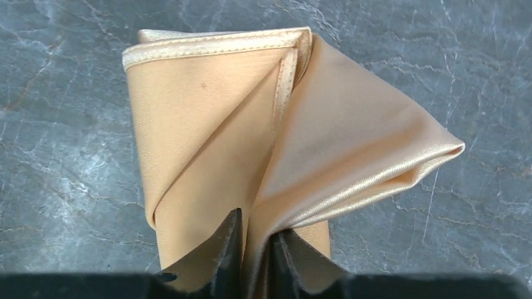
fingertip distance (the cloth at pixel 245,126) ... 4.3cm.
